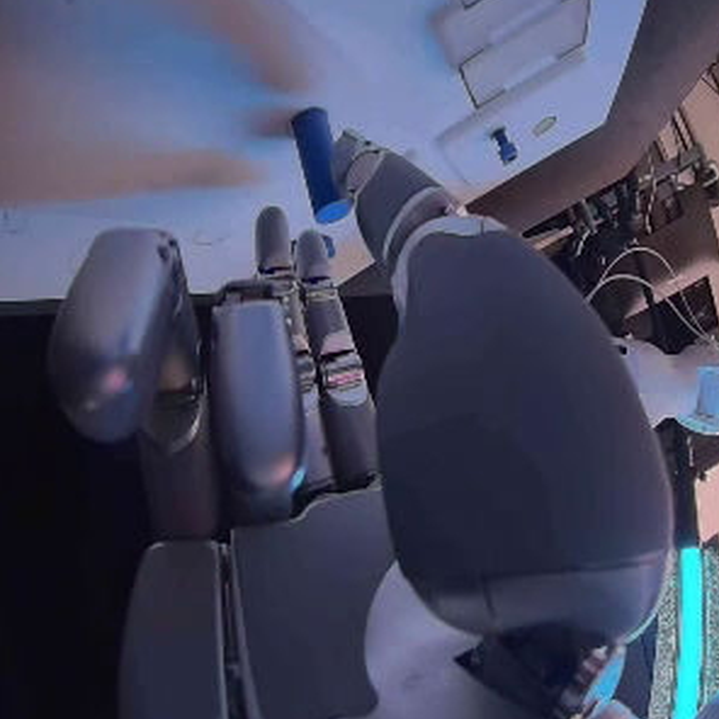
greater camera distance (the surface at <222, 20>, the surface at <348, 100>): surface at <348, 100>
3D dist the surface at <669, 409> to the surface at <348, 100> (millimeters): 501
the surface at <678, 205> vs the surface at <146, 10> closest: surface at <146, 10>
the surface at <144, 156> depth (from camera) (millimeters): 116
estimated depth of the surface at <278, 156> (millimeters): 156
distance from camera to the surface at <669, 409> (millimeters): 326
